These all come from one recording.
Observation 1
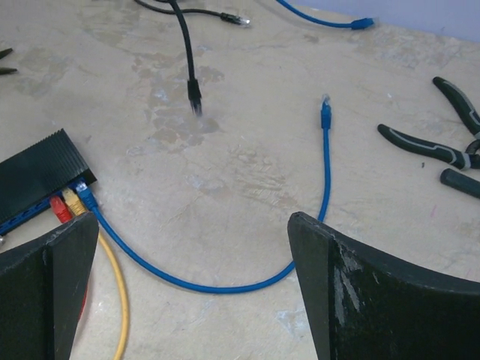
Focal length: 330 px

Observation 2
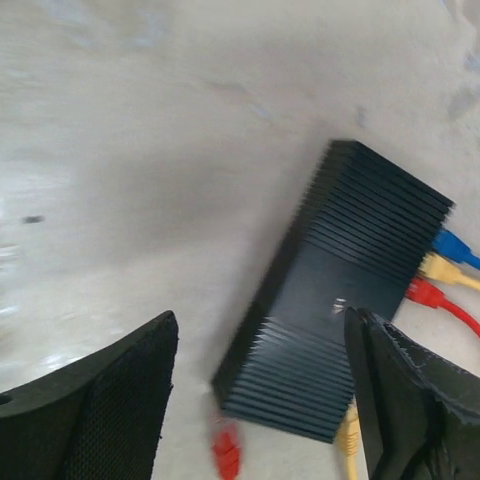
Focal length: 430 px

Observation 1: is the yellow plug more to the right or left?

Left.

